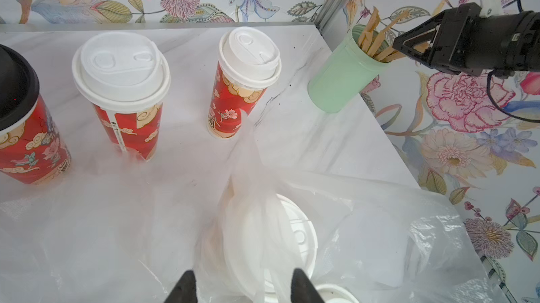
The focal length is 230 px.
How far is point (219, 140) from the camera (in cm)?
42.7
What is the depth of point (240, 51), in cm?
27.9
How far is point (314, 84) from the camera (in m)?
0.536
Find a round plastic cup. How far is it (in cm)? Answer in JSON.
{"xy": [249, 67], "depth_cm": 27.6}
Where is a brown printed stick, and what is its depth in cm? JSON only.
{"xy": [376, 43], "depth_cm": 39.5}
